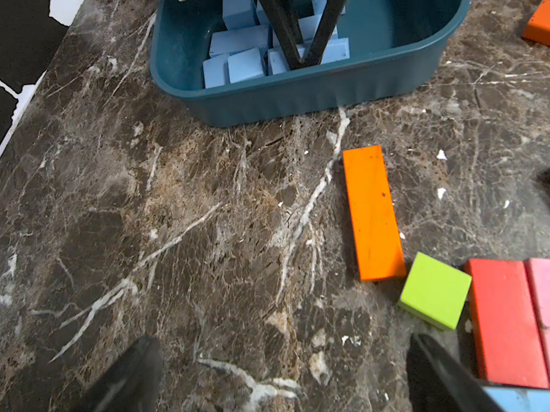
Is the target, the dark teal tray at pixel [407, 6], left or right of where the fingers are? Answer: My answer: right.
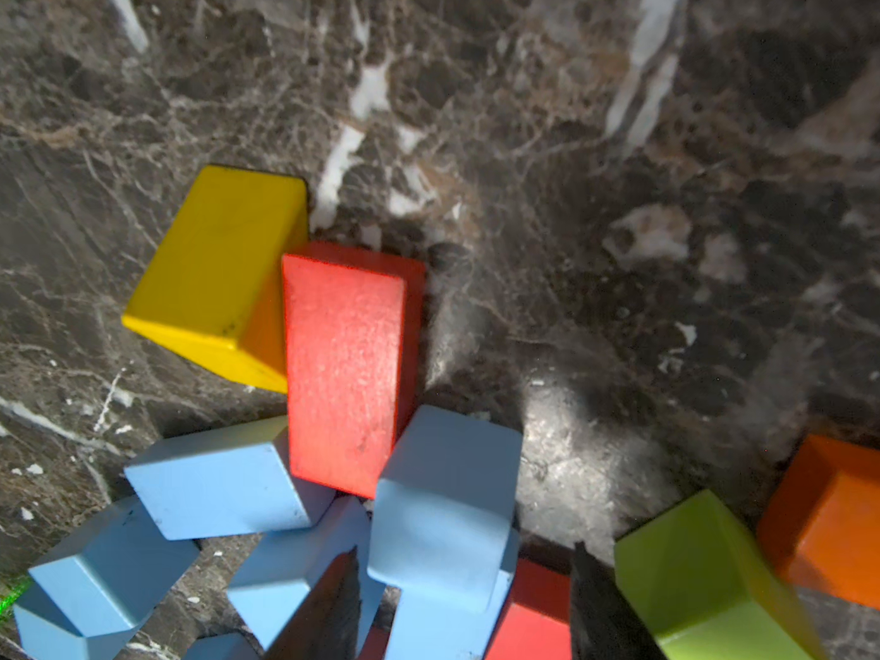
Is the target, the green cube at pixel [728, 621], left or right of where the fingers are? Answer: My answer: right.
